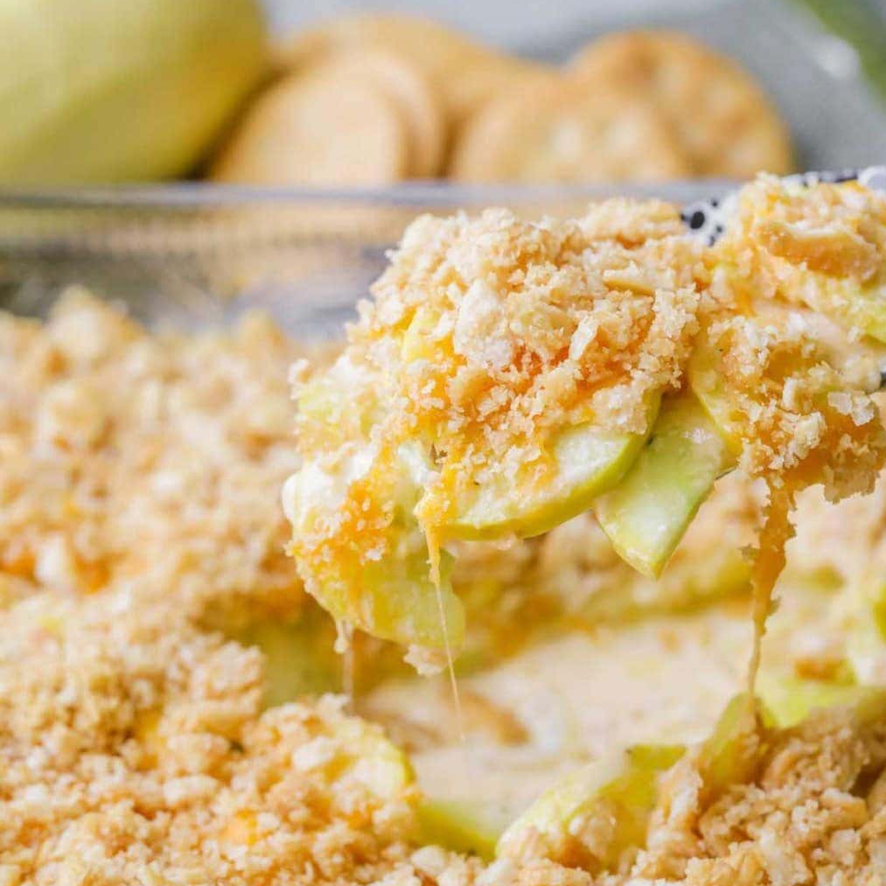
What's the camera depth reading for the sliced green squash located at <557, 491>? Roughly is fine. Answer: 30 centimetres.
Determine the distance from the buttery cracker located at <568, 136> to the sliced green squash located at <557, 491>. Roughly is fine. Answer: 17 centimetres.
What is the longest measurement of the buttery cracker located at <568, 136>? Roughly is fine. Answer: 5 centimetres.
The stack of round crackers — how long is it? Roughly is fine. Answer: 11 centimetres.
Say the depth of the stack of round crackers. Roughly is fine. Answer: 46 centimetres.
